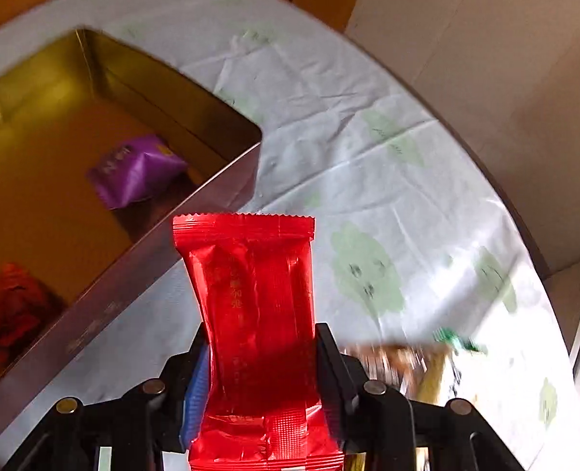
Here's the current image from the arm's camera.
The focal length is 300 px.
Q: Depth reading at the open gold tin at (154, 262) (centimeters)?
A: 14.2 cm
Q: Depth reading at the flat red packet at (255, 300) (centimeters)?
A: 10.5 cm
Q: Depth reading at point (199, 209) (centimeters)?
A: 14.5 cm
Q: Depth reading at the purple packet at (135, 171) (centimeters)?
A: 15.4 cm
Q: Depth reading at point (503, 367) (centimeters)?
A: 18.5 cm
